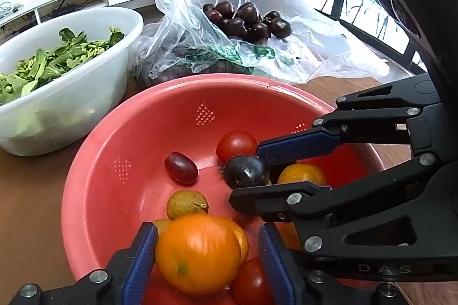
<question>The tomato at (250, 287) and the red plastic colander bowl at (118, 186): distance? Round it. Tell me briefly.</question>
<answer>Roughly 10 centimeters.</answer>
<question>how long is the oval red grape at (183, 170) actually, not in the image
Round it. Tell me briefly.</question>
<answer>Looks like 3 centimeters.</answer>
<question>Does the oval red grape at (183, 170) measure wider than 0.84 centimeters across?</question>
<answer>yes</answer>
